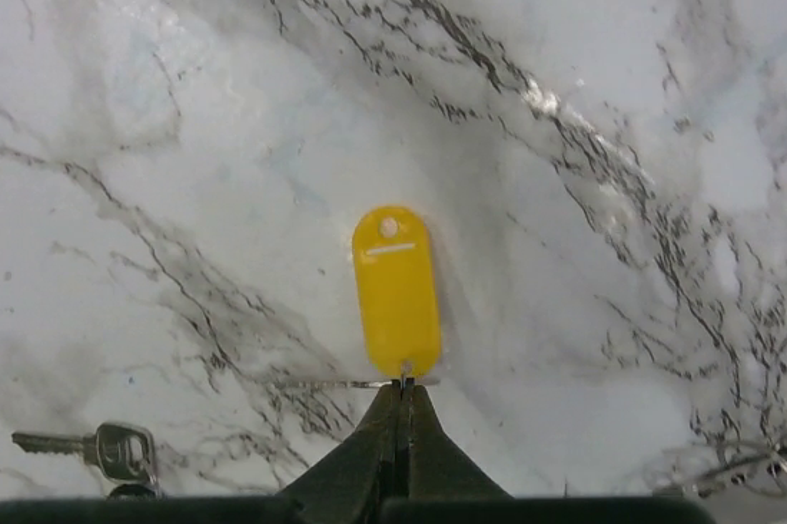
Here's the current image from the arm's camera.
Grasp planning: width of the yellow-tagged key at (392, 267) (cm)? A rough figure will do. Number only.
2
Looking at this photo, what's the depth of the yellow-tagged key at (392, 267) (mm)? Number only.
156
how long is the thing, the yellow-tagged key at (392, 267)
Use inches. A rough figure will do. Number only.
2
